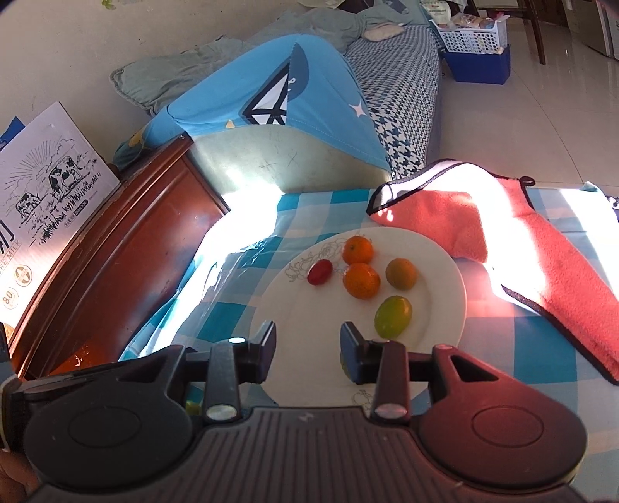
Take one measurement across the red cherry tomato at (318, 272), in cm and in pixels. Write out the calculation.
Physical size ≈ 3.0 cm
Edges: (311, 283), (329, 260)
Size in pixels = √((329 − 311)² + (283 − 260)²) = 29 px
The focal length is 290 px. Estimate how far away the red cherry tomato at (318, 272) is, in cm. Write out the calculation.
Depth = focal length × physical size / size in pixels = 290 × 3.0 / 29 = 30.0 cm
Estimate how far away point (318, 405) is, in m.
0.200
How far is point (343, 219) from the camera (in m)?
0.371
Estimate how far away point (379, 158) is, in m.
0.371
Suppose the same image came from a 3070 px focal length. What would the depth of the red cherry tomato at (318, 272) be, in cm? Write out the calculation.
Depth = focal length × physical size / size in pixels = 3070 × 3.0 / 29 = 317.6 cm
